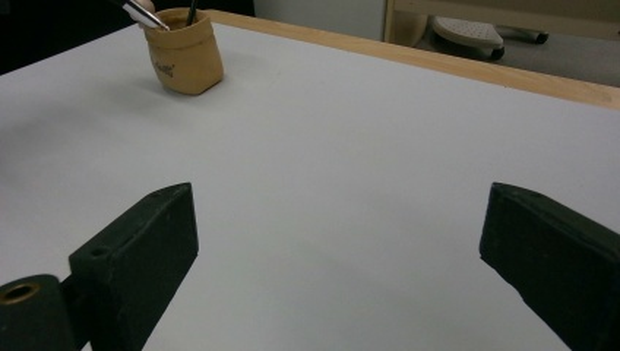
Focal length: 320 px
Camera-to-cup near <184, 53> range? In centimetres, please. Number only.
34.7
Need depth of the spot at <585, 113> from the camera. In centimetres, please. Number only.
31.1
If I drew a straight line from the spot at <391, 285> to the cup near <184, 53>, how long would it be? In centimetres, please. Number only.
31.4
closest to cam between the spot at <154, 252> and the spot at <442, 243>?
spot at <154, 252>
